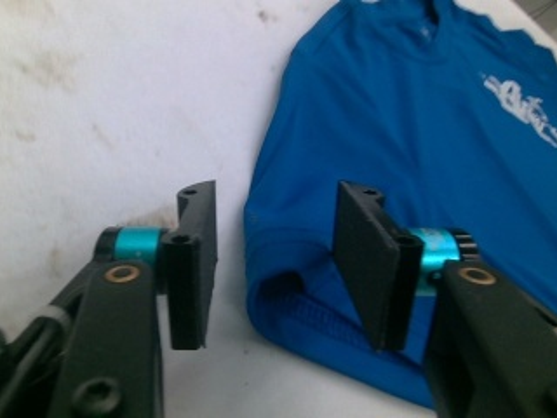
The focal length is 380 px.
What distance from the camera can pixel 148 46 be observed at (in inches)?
6.15

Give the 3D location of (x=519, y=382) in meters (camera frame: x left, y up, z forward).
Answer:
(-0.031, -0.022, 0.051)

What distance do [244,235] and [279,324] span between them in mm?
30

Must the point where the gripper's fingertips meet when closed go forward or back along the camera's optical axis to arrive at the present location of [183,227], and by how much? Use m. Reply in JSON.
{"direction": "back", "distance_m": 0.034}

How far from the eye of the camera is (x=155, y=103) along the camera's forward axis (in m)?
0.143

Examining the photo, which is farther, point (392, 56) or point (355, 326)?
point (392, 56)

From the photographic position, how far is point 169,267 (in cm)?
7.4

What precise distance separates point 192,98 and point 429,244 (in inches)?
4.36

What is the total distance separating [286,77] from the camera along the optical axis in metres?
0.188

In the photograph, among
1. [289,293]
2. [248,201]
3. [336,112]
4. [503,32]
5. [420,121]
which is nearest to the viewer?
[289,293]

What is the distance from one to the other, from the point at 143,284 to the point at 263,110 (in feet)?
0.404

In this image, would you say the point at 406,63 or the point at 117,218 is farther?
the point at 406,63

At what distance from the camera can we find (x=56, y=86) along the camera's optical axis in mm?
125

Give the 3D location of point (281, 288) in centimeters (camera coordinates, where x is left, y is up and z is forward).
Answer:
(-0.1, -2.4, 11.4)

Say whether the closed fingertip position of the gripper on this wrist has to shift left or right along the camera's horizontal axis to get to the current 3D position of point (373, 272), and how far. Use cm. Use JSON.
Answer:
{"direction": "right", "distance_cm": 2.2}

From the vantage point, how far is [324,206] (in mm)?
155

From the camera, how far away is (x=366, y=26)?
0.250 meters

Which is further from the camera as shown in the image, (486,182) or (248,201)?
(486,182)

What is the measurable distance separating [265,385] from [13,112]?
0.115m

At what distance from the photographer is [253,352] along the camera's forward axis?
4.48 inches

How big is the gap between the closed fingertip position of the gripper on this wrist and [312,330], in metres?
0.037

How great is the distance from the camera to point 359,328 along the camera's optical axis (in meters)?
0.124

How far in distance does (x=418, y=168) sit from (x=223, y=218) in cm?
12.0

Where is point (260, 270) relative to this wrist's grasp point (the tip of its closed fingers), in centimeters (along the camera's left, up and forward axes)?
(0.5, -1.1, 0.1)

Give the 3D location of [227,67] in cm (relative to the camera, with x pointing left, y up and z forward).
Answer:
(2.4, 6.6, 17.5)

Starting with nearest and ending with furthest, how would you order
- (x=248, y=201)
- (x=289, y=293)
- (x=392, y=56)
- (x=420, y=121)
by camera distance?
(x=289, y=293), (x=248, y=201), (x=420, y=121), (x=392, y=56)

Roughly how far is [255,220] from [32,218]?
2.65 inches
